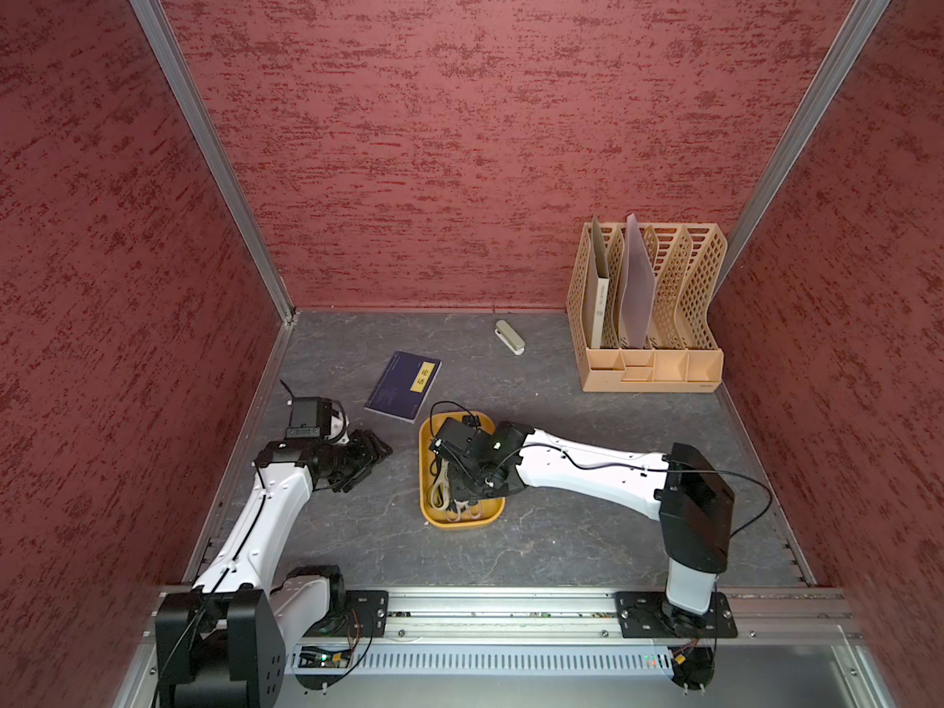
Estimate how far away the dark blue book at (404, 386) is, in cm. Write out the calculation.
True span ~ 18.5 cm
Opposite edges: (388, 417), (419, 354)
Apparent span = sqrt((419 - 388)**2 + (417 - 354)**2) = 70 px
Focal length ~ 430 px
Depth = focal length * true span / apparent span = 430 * 18.5 / 70 = 113.6 cm
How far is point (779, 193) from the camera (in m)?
0.95
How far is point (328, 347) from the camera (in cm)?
115.2
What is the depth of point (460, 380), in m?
1.09
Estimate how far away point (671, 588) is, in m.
0.62
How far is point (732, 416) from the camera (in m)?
1.08
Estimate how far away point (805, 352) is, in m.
0.87
